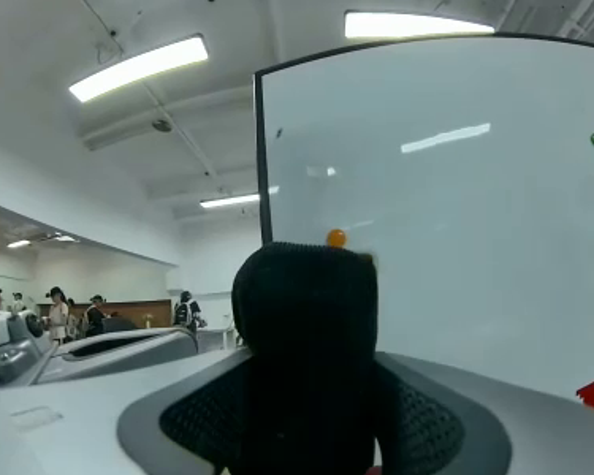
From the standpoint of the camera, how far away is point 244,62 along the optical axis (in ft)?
7.39

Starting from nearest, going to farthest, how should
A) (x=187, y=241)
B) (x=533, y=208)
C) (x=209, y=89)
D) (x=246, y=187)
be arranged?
(x=533, y=208) < (x=209, y=89) < (x=246, y=187) < (x=187, y=241)

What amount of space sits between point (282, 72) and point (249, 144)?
3270 mm

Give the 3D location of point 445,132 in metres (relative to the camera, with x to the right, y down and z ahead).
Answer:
(0.269, -0.193, 0.368)

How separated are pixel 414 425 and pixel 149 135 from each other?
396.1cm

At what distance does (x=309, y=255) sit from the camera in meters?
0.10

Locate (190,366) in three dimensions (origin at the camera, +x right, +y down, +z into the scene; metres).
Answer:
(-0.037, 0.044, 0.074)

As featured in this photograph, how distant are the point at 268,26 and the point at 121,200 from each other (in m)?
3.52

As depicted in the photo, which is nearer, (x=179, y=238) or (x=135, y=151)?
(x=135, y=151)

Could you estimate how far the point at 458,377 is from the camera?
6.3 cm

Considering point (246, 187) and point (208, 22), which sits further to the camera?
point (246, 187)

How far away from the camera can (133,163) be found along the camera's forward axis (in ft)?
11.59

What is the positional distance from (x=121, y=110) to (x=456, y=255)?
3691 mm

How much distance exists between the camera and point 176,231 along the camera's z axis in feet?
17.24

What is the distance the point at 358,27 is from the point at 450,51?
4.347 feet

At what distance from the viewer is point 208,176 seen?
426.5 centimetres

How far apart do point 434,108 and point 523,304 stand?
0.38 meters

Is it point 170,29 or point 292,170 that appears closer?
point 292,170

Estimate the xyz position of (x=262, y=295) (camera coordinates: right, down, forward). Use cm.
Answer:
(-1.4, 2.4, 9.5)

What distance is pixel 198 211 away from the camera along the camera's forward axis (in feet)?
17.15

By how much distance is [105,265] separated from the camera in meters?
4.48

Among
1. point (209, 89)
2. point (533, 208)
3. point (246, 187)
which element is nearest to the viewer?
point (533, 208)

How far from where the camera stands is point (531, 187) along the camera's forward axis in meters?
0.30
